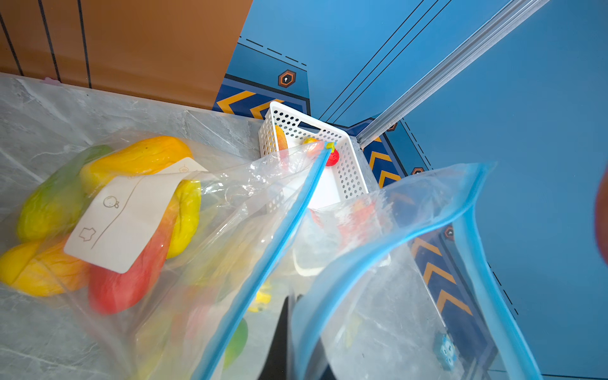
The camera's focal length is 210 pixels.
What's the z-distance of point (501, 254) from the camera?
about 0.566 m

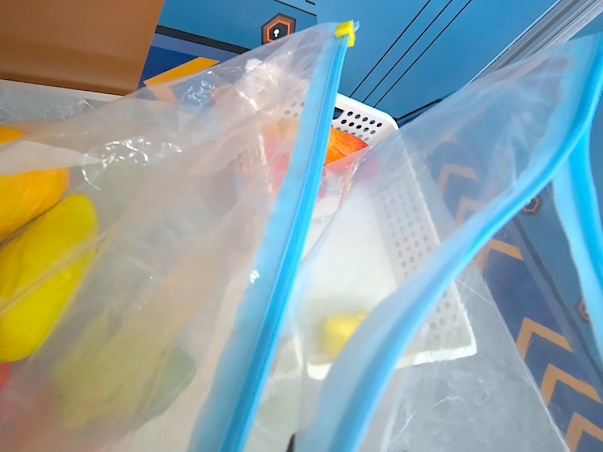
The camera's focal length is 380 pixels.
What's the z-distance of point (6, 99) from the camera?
about 0.362 m

